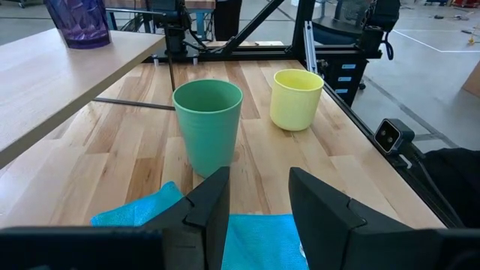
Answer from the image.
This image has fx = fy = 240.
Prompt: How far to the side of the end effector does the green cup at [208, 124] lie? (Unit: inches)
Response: 1.9 left

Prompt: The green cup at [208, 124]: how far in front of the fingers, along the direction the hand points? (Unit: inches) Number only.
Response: 6.5

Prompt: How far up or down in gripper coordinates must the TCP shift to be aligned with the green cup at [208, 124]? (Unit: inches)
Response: 0.9 down

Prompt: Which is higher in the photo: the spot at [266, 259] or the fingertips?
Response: the fingertips

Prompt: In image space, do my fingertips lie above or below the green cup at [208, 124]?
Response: below

